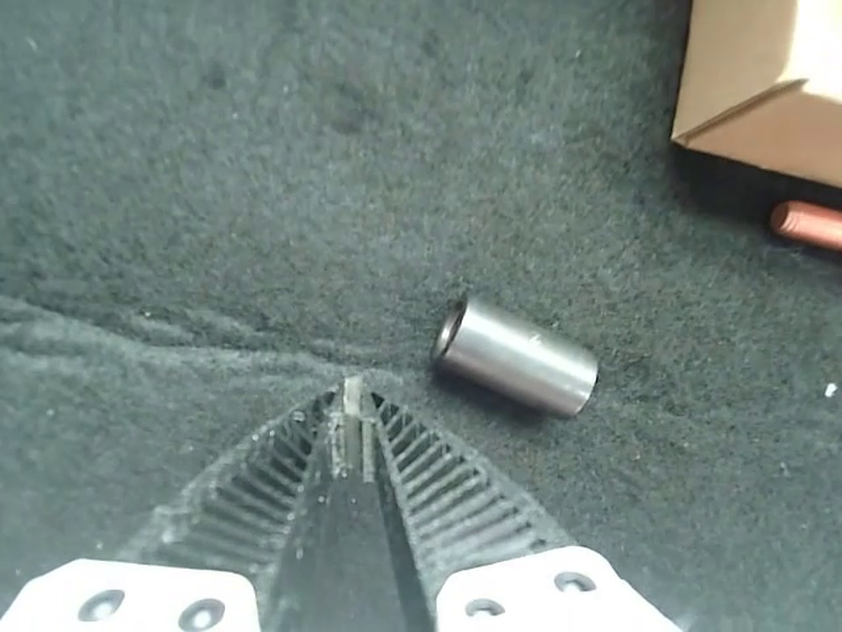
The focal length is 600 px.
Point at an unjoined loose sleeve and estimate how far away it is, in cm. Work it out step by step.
Position in the image: (516, 356)
Edges: (442, 325), (592, 391)
Apparent span = sqrt((592 - 442)**2 + (391 - 325)**2) = 164 px
Physical span ~ 3.5 cm
Depth = focal length * physical span / apparent span = 600 * 3.5 / 164 = 12.8 cm
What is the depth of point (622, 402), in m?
0.14
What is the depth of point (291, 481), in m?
0.10
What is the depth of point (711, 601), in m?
0.15
